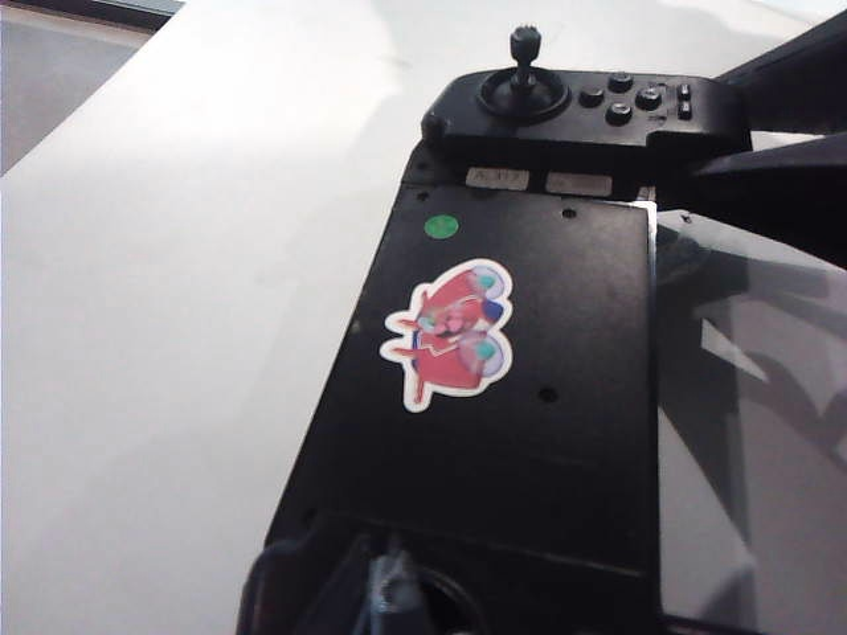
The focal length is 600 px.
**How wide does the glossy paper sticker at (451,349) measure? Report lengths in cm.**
around 3.5cm

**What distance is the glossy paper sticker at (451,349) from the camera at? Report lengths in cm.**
around 15.4cm

